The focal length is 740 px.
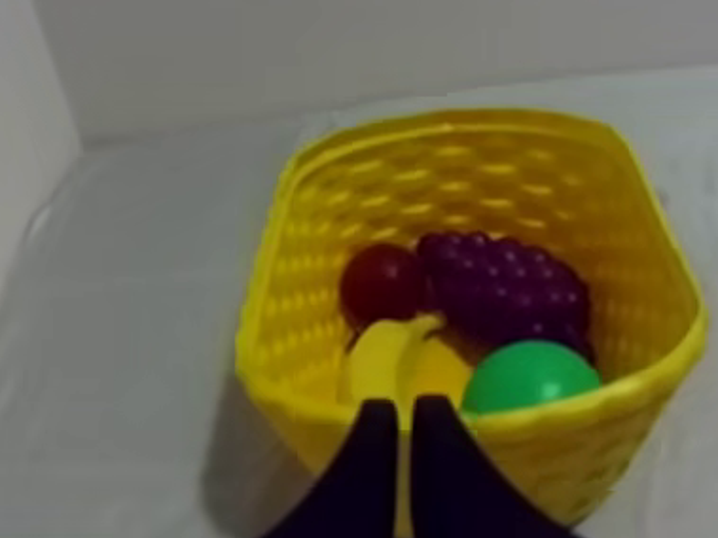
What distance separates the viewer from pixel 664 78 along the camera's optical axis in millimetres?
614

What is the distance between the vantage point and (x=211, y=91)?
67.7cm

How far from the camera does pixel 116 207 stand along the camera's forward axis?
60.3 cm

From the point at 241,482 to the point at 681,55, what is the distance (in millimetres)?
547

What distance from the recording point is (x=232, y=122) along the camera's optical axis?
689mm

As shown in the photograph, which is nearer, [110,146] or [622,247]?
[622,247]

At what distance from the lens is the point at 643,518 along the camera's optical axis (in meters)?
0.30

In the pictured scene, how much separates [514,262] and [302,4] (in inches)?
14.24

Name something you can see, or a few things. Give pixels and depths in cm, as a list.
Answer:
- grapes (504,285): 37.0 cm
- pear (527,379): 31.0 cm
- banana (391,358): 37.9 cm

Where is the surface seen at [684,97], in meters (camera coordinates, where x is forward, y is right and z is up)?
(0.577, 0.281, 0.147)

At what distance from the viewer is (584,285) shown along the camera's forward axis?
0.38 metres

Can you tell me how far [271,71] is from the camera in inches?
26.16

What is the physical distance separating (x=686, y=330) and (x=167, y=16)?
545 mm

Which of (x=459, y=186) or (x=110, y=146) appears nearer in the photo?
(x=459, y=186)

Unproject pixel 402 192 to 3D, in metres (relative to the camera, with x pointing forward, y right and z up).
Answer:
(0.426, 0.025, 0.045)

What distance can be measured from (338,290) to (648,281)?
0.560 feet

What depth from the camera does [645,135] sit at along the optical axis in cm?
54.4

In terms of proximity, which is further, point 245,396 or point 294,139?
point 294,139
